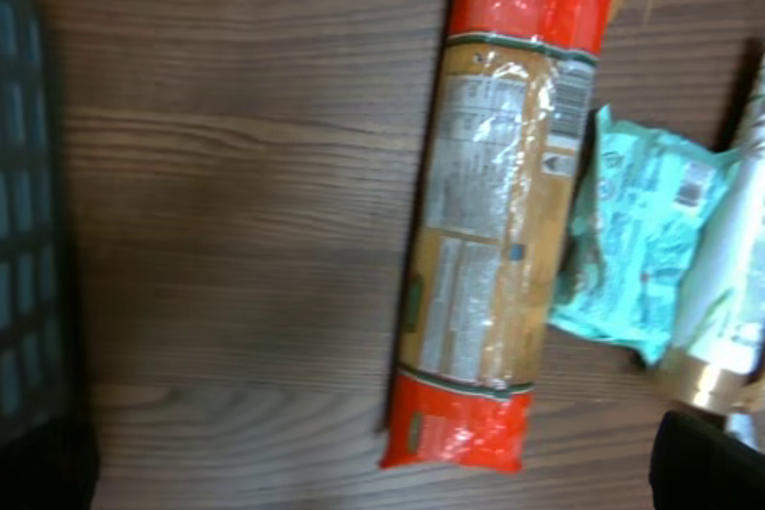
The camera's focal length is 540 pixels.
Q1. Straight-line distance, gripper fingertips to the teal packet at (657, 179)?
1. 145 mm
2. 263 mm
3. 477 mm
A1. 2. 263 mm

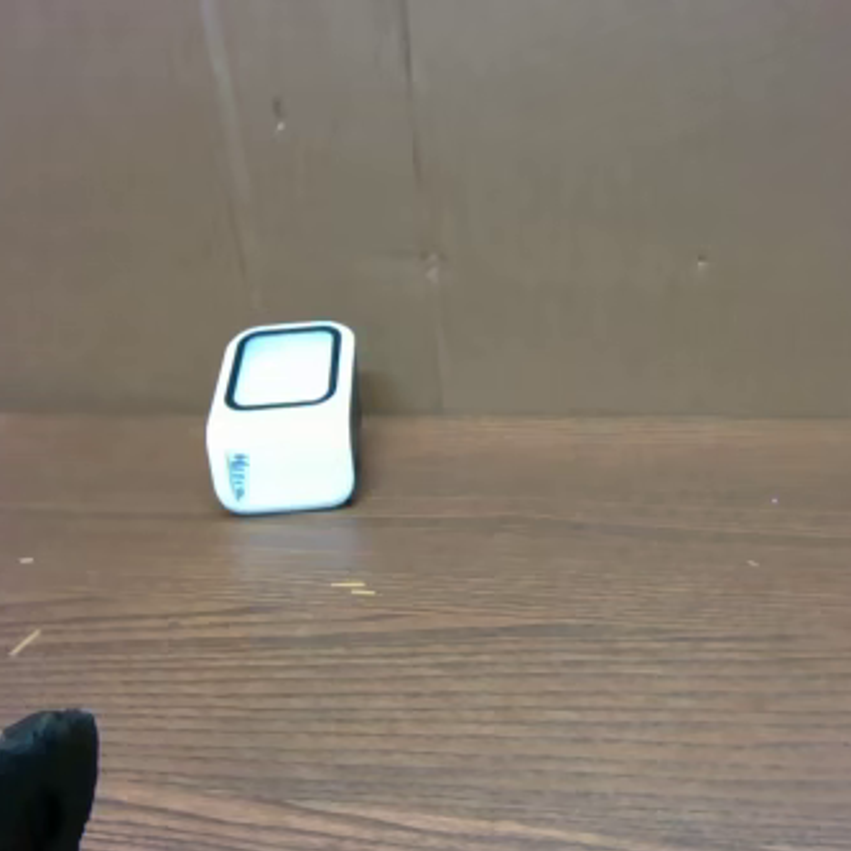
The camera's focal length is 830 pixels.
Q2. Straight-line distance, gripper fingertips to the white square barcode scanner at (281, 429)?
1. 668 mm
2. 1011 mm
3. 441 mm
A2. 3. 441 mm

